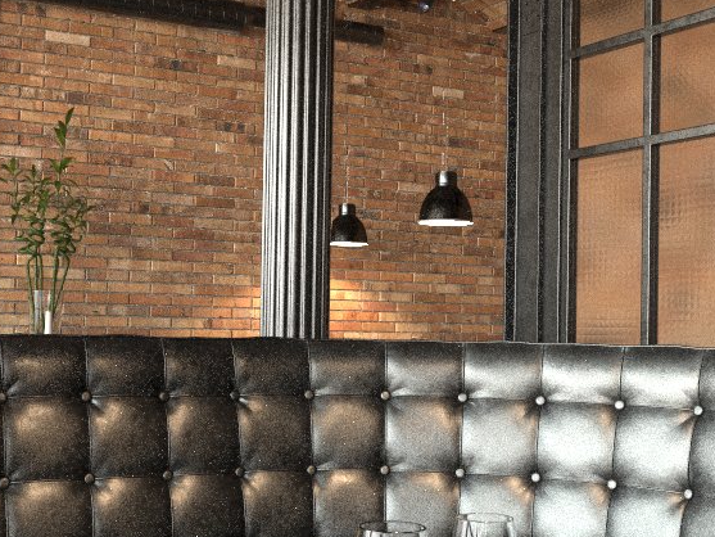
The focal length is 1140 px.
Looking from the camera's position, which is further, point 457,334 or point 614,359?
point 457,334

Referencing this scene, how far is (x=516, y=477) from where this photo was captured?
2574mm

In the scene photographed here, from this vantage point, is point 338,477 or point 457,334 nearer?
point 338,477

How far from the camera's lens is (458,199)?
18.9ft

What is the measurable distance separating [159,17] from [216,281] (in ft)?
5.61

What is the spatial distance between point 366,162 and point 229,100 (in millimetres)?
1121

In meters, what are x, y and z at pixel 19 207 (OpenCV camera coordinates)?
(-1.95, -0.35, 6.51)

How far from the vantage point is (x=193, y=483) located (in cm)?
247

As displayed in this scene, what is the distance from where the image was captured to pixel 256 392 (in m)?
2.60

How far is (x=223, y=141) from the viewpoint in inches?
295

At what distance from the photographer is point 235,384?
2.59 m

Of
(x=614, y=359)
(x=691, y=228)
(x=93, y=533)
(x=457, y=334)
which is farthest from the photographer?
(x=457, y=334)

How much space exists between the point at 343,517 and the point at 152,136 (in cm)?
501

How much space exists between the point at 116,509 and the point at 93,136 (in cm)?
497

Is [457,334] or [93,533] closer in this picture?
[93,533]

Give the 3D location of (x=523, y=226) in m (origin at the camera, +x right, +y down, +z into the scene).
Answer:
(0.52, -0.13, 3.63)

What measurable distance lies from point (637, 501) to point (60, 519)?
1.21 m

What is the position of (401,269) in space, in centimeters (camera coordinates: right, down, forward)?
(31, 1, 818)

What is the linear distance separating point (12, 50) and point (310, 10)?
4.09m

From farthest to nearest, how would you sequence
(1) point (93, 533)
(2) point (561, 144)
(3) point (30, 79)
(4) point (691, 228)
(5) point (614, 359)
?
1. (3) point (30, 79)
2. (2) point (561, 144)
3. (4) point (691, 228)
4. (5) point (614, 359)
5. (1) point (93, 533)

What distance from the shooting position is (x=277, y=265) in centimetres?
320

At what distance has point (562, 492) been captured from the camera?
2516mm

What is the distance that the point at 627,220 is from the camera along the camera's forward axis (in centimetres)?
326
